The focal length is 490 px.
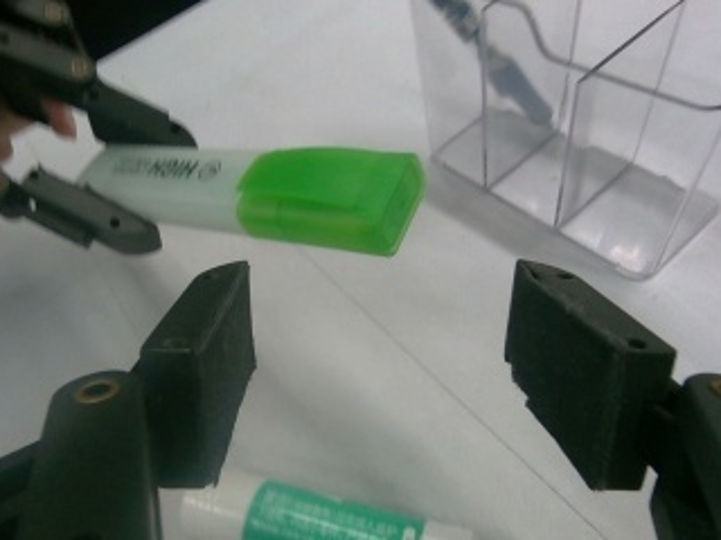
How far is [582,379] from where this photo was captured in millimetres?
79

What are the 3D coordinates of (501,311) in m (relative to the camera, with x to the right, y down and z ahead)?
(0.060, 0.018, 0.211)

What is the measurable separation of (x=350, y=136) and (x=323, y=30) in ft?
0.46

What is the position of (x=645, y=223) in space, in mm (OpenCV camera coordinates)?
(106, -17, 186)

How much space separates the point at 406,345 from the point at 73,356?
0.562ft

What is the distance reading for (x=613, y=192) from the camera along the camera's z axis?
0.19m

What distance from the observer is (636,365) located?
2.77 inches

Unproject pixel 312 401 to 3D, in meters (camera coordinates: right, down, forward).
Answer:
(-0.020, 0.055, 0.203)

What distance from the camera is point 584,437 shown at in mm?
80

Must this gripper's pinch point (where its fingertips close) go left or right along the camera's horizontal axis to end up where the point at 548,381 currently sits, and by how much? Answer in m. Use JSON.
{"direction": "right", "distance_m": 0.030}

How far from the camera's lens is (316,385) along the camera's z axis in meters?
0.21

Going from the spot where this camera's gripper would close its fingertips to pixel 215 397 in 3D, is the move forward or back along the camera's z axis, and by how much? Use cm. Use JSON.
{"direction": "back", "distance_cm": 3.9}

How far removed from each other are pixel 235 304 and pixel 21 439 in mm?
207

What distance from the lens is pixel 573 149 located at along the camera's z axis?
18.7 centimetres

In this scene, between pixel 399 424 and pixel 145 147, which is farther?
pixel 399 424

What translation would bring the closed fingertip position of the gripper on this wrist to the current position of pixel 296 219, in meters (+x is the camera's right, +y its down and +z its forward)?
(-0.018, -0.020, -0.004)

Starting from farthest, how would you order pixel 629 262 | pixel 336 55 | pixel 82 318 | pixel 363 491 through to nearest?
pixel 336 55, pixel 82 318, pixel 629 262, pixel 363 491

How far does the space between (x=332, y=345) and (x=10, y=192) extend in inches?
5.24

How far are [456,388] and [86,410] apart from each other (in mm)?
156

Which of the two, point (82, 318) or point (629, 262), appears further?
point (82, 318)

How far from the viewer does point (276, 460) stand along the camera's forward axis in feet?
0.63

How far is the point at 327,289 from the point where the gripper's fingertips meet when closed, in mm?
125

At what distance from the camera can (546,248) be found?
0.738ft

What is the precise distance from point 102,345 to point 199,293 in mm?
195

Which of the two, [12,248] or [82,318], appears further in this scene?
[12,248]

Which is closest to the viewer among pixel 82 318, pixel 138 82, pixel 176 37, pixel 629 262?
pixel 629 262

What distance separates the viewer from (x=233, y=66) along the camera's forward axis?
15.08 inches
